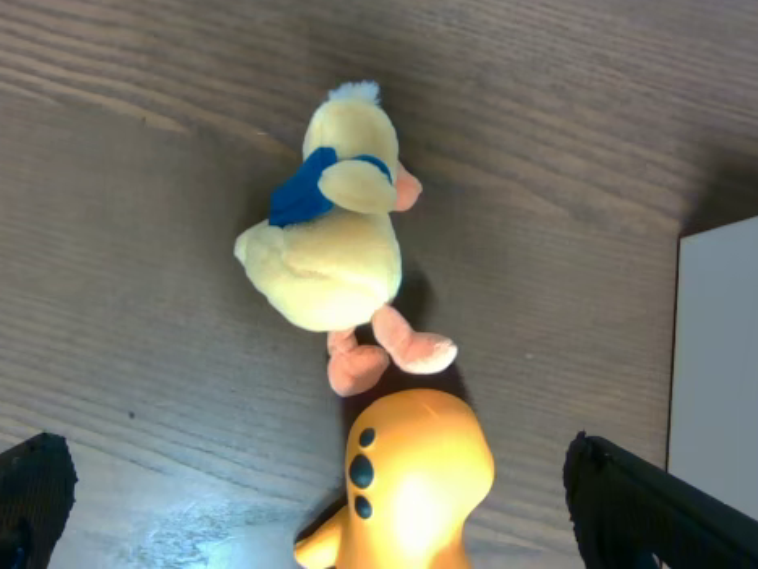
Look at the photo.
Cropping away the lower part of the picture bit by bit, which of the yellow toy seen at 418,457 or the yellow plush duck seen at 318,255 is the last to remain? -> the yellow plush duck
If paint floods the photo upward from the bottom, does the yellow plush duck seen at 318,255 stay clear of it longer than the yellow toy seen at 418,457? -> yes
